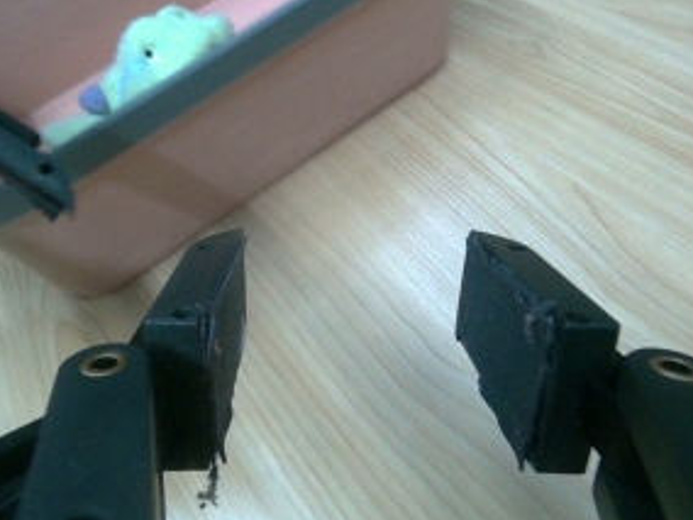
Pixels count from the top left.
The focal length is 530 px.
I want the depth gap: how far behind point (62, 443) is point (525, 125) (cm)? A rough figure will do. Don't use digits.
twenty-one centimetres
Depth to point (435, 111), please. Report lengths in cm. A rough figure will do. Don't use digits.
twenty-eight centimetres
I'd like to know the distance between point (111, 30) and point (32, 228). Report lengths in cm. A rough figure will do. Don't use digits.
twenty centimetres
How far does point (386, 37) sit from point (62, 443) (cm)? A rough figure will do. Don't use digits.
twenty-four centimetres
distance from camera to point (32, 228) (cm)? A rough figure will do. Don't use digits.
twenty centimetres
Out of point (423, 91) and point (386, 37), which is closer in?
point (386, 37)
